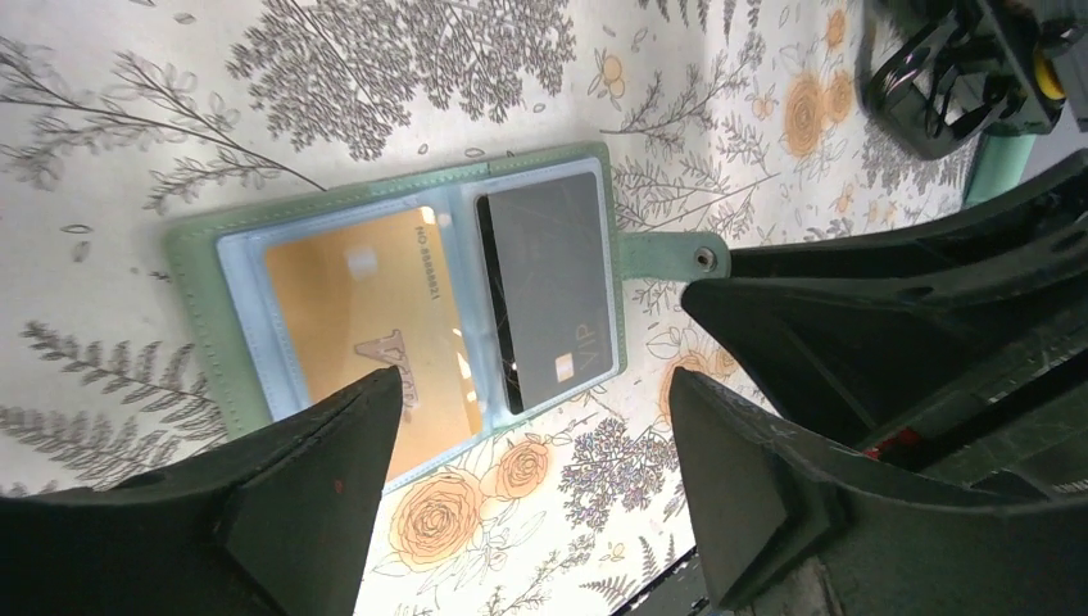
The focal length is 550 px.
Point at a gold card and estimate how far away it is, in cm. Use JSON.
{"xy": [361, 276], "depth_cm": 16.7}
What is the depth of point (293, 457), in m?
0.08
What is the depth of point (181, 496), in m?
0.06
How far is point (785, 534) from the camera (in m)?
0.08
